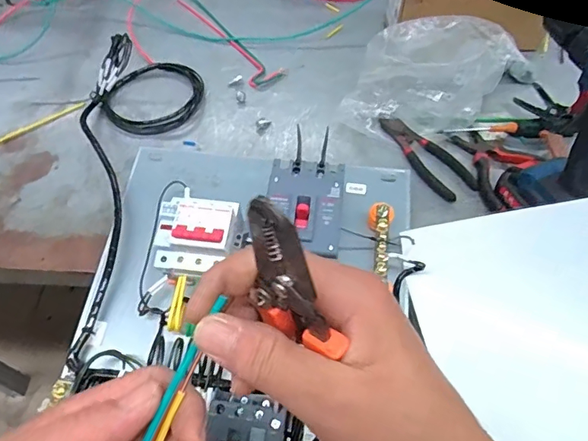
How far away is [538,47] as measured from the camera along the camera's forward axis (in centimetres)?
72.1

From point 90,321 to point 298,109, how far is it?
1.239ft

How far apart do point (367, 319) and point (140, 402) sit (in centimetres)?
10.8

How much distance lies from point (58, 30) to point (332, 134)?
457 millimetres

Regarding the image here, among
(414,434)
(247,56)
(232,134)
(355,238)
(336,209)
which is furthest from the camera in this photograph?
(247,56)

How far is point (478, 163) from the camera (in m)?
0.58

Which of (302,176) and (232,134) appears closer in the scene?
(302,176)

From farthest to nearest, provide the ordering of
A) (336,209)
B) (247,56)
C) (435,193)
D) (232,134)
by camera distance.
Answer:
(247,56) → (232,134) → (435,193) → (336,209)

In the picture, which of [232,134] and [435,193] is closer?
[435,193]

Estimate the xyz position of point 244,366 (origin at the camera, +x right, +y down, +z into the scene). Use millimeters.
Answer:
(-21, 63, 203)

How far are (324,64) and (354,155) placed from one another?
17.6 cm

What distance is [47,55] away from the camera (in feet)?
2.32

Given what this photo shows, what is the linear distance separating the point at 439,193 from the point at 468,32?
221mm

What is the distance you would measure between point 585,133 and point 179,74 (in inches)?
20.54

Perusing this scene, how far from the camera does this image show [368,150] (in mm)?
614

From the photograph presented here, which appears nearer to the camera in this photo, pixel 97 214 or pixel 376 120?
pixel 97 214

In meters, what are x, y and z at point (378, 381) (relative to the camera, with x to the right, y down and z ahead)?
(0.034, 0.065, 0.192)

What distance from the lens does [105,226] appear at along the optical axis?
0.54 m

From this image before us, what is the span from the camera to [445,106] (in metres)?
0.59

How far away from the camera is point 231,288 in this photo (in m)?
0.21

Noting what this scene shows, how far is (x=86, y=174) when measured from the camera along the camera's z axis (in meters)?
0.59

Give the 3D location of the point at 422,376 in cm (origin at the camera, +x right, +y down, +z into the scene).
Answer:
(5.4, 6.6, 20.0)

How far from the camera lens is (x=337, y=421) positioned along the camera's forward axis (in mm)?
190
